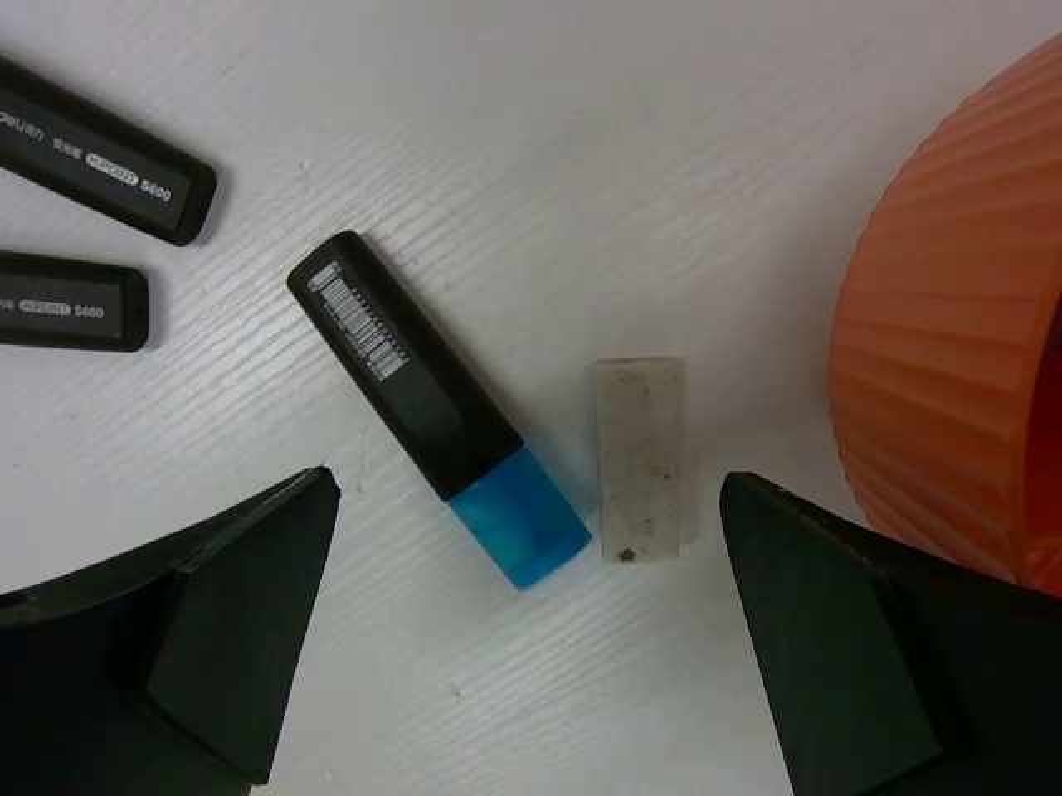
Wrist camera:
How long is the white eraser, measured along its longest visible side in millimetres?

Roughly 53 millimetres

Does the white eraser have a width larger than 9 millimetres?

Yes

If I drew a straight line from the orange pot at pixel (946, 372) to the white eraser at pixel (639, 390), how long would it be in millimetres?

Roughly 76 millimetres

